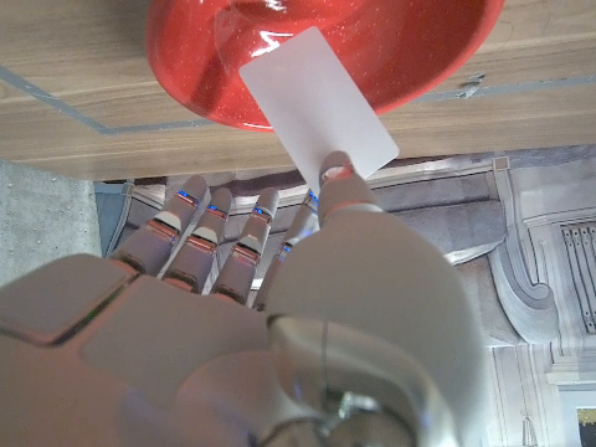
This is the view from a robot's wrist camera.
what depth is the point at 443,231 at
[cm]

approximately 58 cm

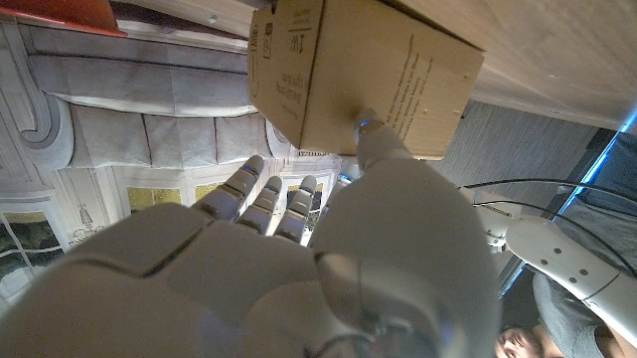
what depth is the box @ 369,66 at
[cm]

approximately 14 cm

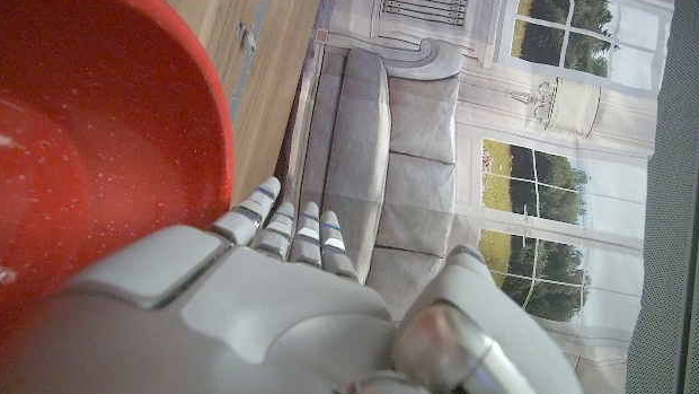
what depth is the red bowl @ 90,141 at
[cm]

approximately 11 cm

